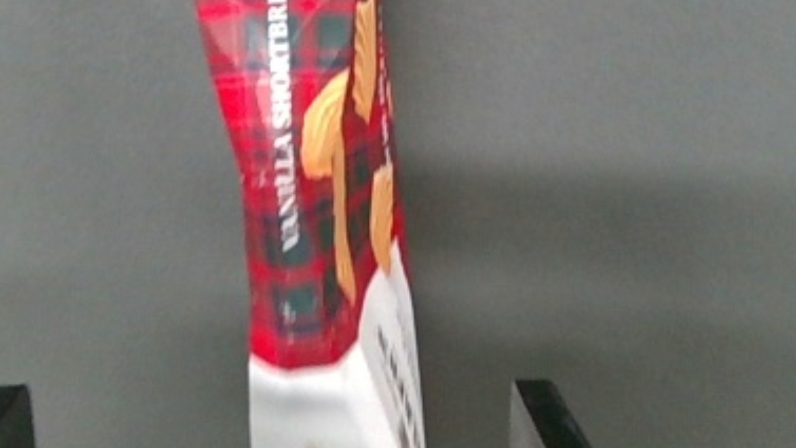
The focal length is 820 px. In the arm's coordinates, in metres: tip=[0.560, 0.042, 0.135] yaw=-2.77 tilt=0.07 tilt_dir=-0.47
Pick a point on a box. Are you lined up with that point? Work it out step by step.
Box: at (317, 239)
Going straight down, the gripper lands at: (281, 330)
Offset right in the picture ≈ 0.009 m
Offset up in the picture ≈ 0.021 m
Picture right, in the arm's axes = (cos(yaw), sin(yaw)) = (cos(-2.77), sin(-2.77)) = (-0.932, -0.363)
Picture up, in the arm's axes = (-sin(yaw), cos(yaw)) = (0.363, -0.932)
Move = offset right · picture right + offset up · picture up = 0.009 · (-0.932, -0.363) + 0.021 · (0.363, -0.932) = (-0.001, -0.023) m
Target = tip + move = (0.560, 0.042) + (-0.001, -0.023) = (0.559, 0.019) m
Length of the move = √((-0.001)² + (-0.023)²) = 0.023 m
Lined up (within 0.02 m)? 0.023 ≥ 0.02, so no
